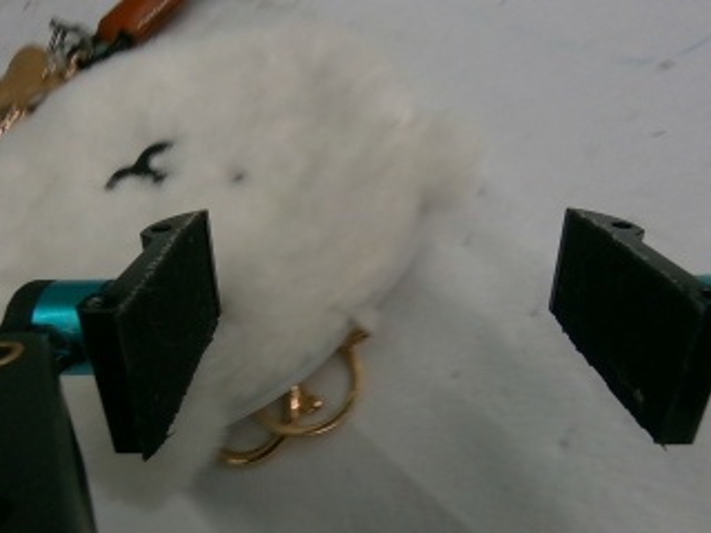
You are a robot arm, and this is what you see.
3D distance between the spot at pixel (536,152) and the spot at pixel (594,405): 0.08 m.
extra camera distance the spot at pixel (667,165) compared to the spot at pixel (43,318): 0.07 m.
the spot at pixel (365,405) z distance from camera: 0.12 m.
